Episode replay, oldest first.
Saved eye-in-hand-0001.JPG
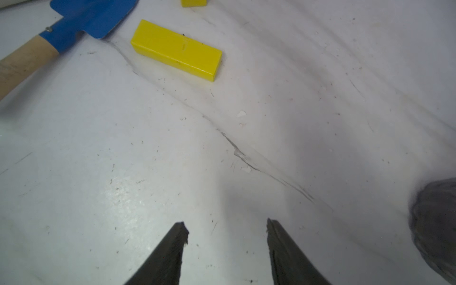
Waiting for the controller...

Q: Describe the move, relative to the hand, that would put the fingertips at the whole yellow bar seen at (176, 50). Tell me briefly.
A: Roughly 2.1 inches left, 3.6 inches up and 5.0 inches forward.
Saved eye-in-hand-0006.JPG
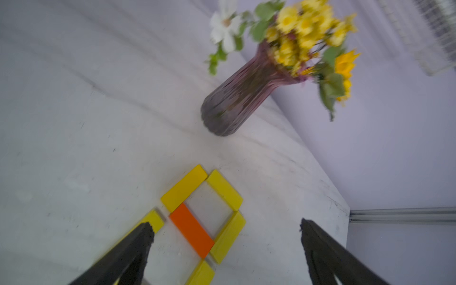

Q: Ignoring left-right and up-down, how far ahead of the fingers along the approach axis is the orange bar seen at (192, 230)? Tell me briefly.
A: 4.7 inches forward.
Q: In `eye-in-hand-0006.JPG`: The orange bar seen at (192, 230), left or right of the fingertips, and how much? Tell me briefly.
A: Probably 2.3 inches left.
